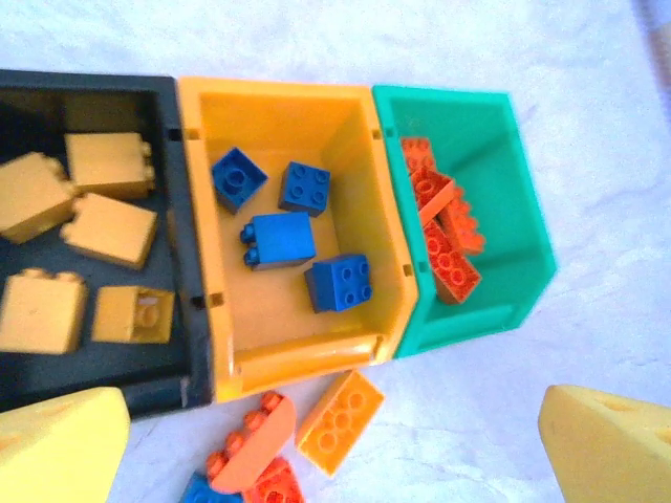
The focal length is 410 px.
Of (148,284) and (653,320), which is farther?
(653,320)

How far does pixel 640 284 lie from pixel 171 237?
477 mm

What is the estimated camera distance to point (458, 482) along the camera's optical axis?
31.7cm

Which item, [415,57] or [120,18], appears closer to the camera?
[120,18]

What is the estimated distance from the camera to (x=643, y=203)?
0.472 m

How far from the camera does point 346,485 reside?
0.287 meters

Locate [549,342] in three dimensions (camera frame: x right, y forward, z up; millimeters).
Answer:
(205, 379, -83)

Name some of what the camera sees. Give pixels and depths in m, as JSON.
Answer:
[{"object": "black bin", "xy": [194, 314], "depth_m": 0.199}, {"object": "rounded orange-red brick", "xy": [246, 451], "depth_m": 0.239}, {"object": "yellow bin", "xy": [283, 362], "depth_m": 0.243}, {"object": "loose yellow brick", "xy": [341, 419], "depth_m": 0.276}, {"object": "green bin", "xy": [493, 304], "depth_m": 0.337}]

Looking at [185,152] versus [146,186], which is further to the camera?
[146,186]

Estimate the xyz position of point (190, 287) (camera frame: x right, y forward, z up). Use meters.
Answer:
(-0.068, 0.201, -0.017)

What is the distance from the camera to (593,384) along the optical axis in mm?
388

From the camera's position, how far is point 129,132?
24.8 centimetres

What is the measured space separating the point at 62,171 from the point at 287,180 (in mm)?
138

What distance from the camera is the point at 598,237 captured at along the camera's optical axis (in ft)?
1.418

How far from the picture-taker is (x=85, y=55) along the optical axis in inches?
11.07

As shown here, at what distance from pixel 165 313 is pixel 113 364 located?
0.043 meters

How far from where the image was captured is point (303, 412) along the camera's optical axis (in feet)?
0.937

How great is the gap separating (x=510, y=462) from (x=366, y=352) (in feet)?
0.589
